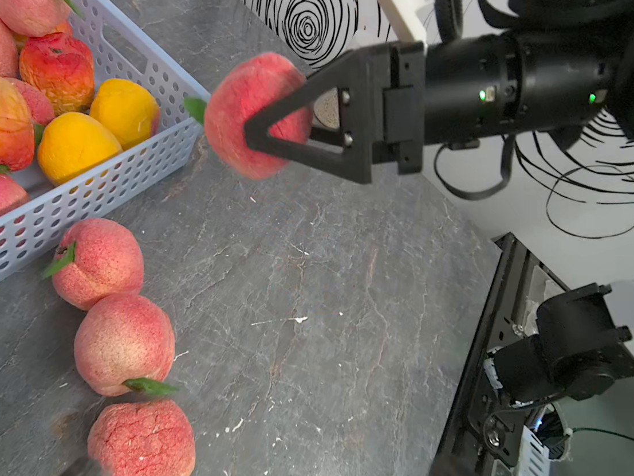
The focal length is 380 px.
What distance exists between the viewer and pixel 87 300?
0.865 feet

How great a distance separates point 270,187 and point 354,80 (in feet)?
0.971

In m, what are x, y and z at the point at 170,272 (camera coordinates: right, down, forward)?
(-0.143, 0.032, 0.355)

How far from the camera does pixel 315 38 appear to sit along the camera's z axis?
2.496 ft

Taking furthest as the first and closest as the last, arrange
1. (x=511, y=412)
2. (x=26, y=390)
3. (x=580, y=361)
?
(x=511, y=412) → (x=580, y=361) → (x=26, y=390)

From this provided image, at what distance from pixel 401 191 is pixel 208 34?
389 millimetres

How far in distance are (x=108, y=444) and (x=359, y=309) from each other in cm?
30.2

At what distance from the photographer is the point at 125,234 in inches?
11.26

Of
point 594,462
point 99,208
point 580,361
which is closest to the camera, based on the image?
point 99,208

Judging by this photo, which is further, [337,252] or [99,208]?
[337,252]

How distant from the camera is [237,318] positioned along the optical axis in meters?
0.369

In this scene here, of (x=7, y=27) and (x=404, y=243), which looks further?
(x=404, y=243)

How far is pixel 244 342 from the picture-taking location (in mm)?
359

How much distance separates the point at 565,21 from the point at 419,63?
0.237 ft

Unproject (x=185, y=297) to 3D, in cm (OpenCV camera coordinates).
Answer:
(-12.6, 5.4, 35.1)

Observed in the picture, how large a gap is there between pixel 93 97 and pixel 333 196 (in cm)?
31.8

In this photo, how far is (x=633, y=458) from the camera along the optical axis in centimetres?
57.7

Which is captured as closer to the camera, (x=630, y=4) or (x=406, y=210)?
(x=630, y=4)

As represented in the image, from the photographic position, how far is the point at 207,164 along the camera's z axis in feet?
1.497

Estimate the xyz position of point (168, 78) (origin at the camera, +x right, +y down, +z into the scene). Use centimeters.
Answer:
(-16.1, -15.9, 39.9)

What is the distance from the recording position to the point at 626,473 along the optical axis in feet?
1.814

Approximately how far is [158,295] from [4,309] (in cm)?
11.9

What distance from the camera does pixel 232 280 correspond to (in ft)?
1.277
